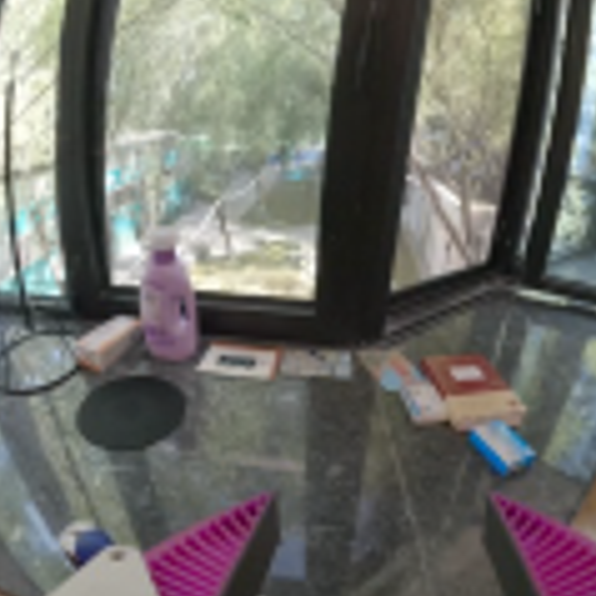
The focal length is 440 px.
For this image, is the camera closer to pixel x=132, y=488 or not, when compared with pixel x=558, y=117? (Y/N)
Y
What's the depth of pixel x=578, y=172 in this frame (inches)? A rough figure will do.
Roughly 46in
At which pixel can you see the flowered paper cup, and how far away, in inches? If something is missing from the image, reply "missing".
missing
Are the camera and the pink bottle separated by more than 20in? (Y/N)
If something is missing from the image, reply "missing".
Y
